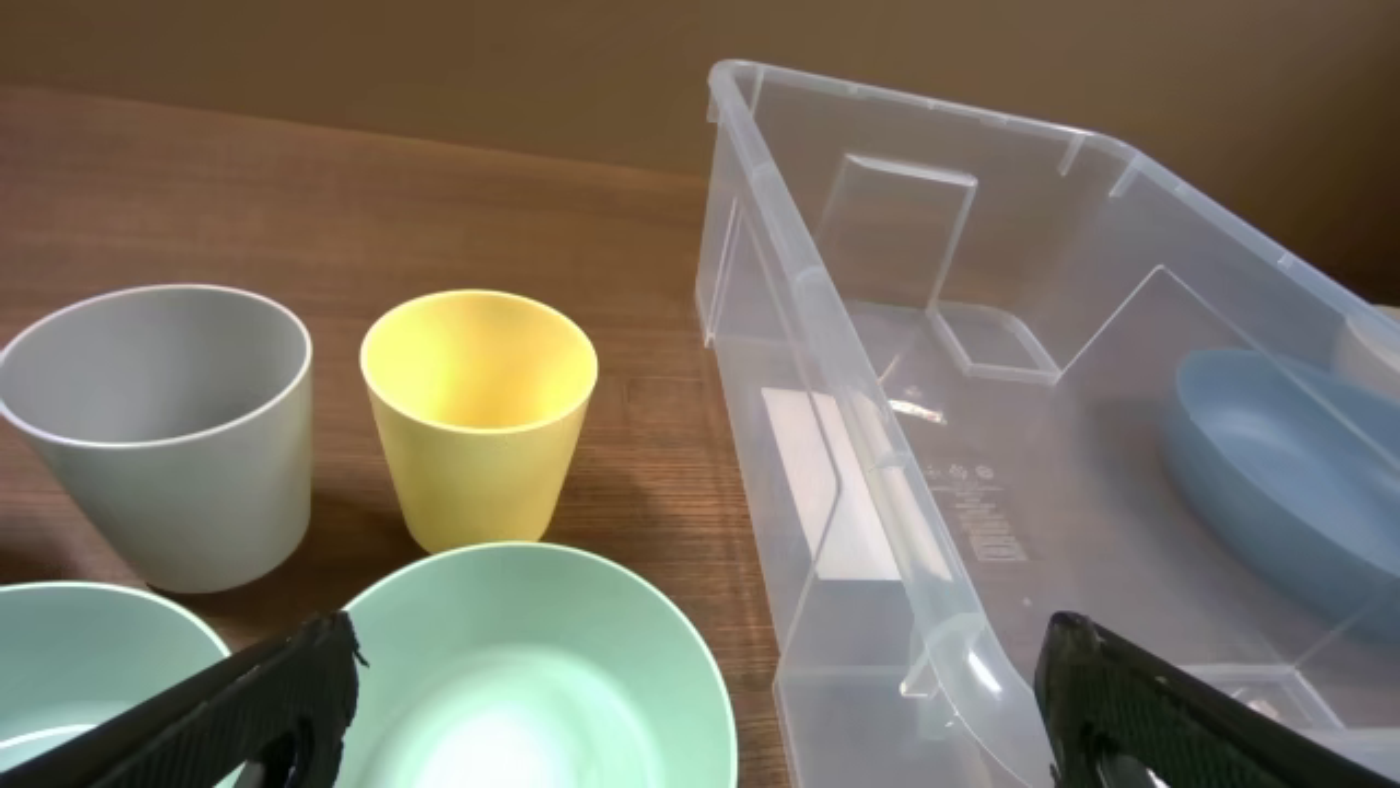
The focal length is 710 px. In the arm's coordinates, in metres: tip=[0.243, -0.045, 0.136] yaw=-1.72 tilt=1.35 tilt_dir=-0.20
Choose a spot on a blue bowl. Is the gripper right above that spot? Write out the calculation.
Blue bowl: pixel (1285, 482)
Where the gripper would land: below the image
Offset right in the image ~ 0.304 m
Offset up in the image ~ 0.182 m
Image right, in the arm's axes = (cos(yaw), sin(yaw)) = (cos(-1.72), sin(-1.72)) = (-0.149, -0.989)
Image up, in the arm's axes = (-sin(yaw), cos(yaw)) = (0.989, -0.149)
Move = offset right * image right + offset up * image up = 0.304 * (-0.149, -0.989) + 0.182 * (0.989, -0.149) = (0.135, -0.328) m
New position = tip + move = (0.243, -0.045) + (0.135, -0.328) = (0.378, -0.373) m
Distance to move = sqrt(0.135**2 + (-0.328)**2) = 0.355 m
Lined up (within 0.02 m)? 0.355 >= 0.02, so no
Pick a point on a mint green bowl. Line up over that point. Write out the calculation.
Mint green bowl: pixel (541, 681)
Where the gripper would land: below the image
Offset right in the image ~ -0.023 m
Offset up in the image ~ 0.074 m
Image right, in the arm's axes = (cos(yaw), sin(yaw)) = (cos(-1.72), sin(-1.72)) = (-0.149, -0.989)
Image up, in the arm's axes = (-sin(yaw), cos(yaw)) = (0.989, -0.149)
Move = offset right * image right + offset up * image up = -0.023 * (-0.149, -0.989) + 0.074 * (0.989, -0.149) = (0.077, 0.012) m
New position = tip + move = (0.243, -0.045) + (0.077, 0.012) = (0.320, -0.033) m
Distance to move = sqrt(0.077**2 + 0.012**2) = 0.078 m
Lined up before moving (within 0.02 m)? 0.078 >= 0.02, so no
